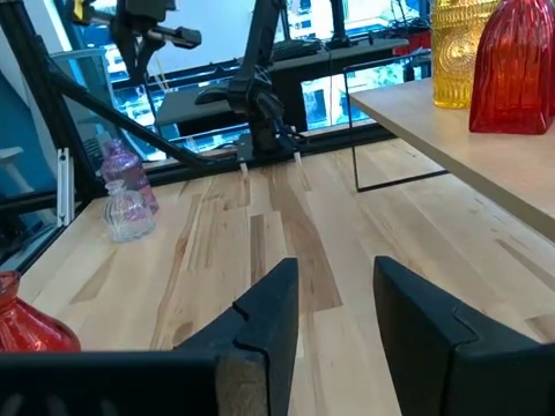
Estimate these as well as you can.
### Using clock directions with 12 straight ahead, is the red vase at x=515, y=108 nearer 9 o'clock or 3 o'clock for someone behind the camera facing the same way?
3 o'clock

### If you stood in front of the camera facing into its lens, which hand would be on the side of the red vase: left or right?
left

